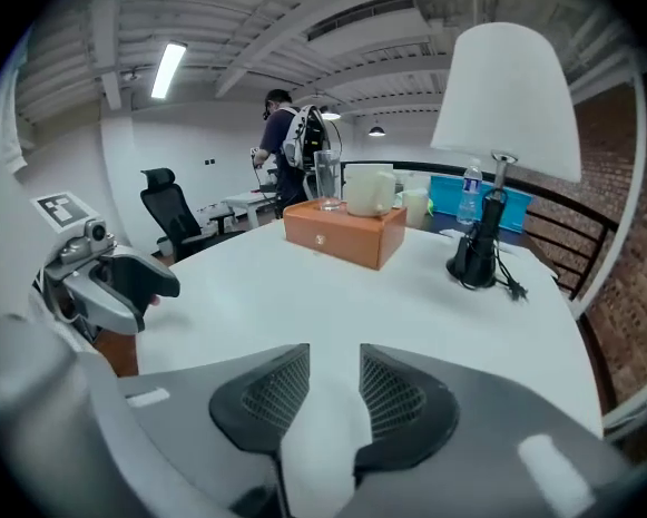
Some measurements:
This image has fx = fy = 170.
Question: is there a person here
Answer: Yep.

Question: At which pixel can you see any box, and how far away, in inches? Answer none if you can't see it.
Answer: [345, 230], 11.3 inches

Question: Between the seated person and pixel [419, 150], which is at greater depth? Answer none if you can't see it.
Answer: none

